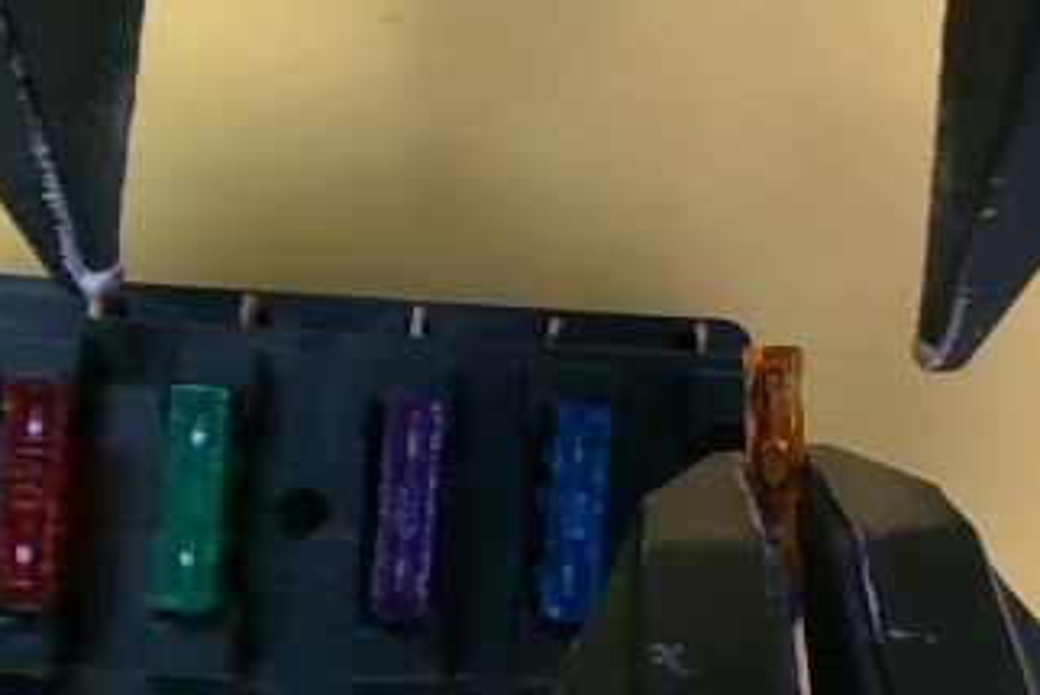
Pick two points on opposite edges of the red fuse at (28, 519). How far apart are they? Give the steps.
Actual span ≈ 2.1 cm
Opposite edges: (22, 610), (39, 378)
Span in the image = √((39 - 22)² + (610 - 378)²) = 233 px
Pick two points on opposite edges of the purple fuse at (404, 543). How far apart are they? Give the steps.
Actual span ≈ 2.1 cm
Opposite edges: (397, 623), (418, 400)
Span in the image = √((418 - 397)² + (623 - 400)²) = 224 px
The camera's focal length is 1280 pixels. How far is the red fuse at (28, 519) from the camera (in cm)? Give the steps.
Distance from the camera = focal length · actual span / span in the image = 1280 · 2.1 / 233 = 11.5 cm
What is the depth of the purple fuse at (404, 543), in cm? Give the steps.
Distance from the camera = focal length · actual span / span in the image = 1280 · 2.1 / 224 = 12.0 cm
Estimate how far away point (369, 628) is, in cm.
12.1
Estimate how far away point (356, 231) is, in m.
0.14
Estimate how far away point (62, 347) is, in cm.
12.1
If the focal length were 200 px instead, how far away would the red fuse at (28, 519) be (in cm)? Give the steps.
Distance from the camera = focal length · actual span / span in the image = 200 · 2.1 / 233 = 1.8 cm
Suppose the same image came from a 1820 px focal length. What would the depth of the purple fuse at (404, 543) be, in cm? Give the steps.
Distance from the camera = focal length · actual span / span in the image = 1820 · 2.1 / 224 = 17.1 cm
